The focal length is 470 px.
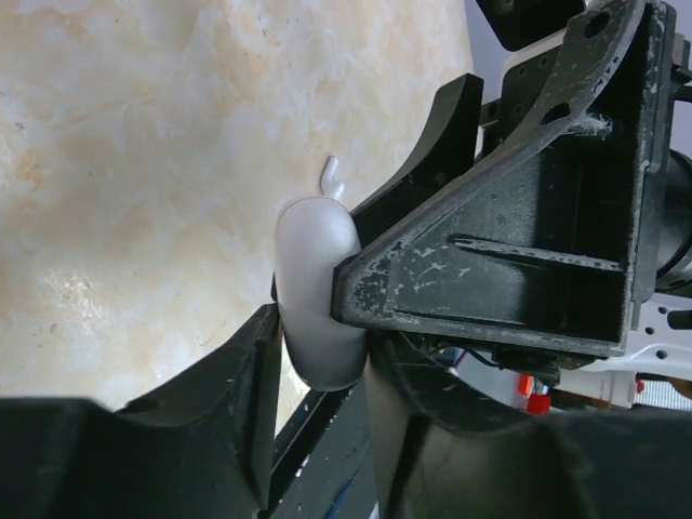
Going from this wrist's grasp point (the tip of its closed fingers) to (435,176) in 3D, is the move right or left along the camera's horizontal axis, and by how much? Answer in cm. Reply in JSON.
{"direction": "right", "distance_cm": 4.2}

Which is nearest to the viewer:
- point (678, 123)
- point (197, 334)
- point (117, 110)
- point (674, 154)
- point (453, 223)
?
point (453, 223)

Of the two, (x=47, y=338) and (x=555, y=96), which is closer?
(x=555, y=96)

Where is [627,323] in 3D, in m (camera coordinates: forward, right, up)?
(0.128, 0.075, -0.017)

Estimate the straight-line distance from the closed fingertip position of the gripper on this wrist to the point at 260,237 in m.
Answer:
0.140

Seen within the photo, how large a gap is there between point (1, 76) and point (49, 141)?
1.03 inches

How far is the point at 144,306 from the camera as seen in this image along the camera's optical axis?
0.704ft

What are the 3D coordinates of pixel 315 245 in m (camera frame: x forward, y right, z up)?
(0.115, -0.008, 0.003)

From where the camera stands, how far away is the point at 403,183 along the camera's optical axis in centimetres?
17.6

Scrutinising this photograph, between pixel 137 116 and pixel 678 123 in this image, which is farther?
pixel 678 123

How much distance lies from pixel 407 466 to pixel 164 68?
21.6cm

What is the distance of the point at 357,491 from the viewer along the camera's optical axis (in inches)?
15.10

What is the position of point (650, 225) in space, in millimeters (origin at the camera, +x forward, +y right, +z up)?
(140, 89, 10)

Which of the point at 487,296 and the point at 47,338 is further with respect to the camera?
the point at 47,338

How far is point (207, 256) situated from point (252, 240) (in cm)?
3.5

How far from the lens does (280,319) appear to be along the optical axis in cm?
12.9

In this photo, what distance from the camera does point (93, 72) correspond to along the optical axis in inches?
7.42

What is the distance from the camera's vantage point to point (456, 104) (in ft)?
0.616

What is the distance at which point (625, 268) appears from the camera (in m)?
0.128

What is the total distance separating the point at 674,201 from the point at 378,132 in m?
0.256

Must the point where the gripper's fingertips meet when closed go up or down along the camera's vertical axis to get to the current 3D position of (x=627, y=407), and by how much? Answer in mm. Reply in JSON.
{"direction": "down", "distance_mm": 276}

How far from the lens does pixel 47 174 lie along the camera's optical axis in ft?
0.574

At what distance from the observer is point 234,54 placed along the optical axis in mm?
253

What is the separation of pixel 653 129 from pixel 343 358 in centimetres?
10.6

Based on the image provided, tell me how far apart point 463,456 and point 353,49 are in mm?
352

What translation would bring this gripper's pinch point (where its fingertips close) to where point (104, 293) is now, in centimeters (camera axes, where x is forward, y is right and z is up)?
(4.9, -9.7, 0.4)

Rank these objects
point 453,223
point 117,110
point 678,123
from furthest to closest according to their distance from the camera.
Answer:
1. point 678,123
2. point 117,110
3. point 453,223
